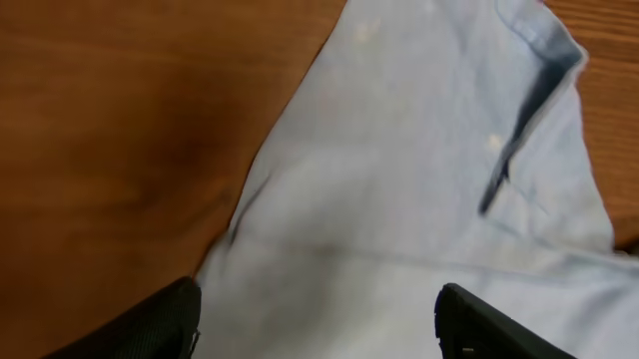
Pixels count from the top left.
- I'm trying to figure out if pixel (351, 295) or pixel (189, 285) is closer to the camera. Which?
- Pixel (189, 285).
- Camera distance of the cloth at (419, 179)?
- 0.163 meters.
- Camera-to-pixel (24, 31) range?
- 0.132 meters.
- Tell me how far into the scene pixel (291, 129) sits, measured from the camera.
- 0.151 meters.
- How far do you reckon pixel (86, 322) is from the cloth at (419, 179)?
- 0.171 meters.
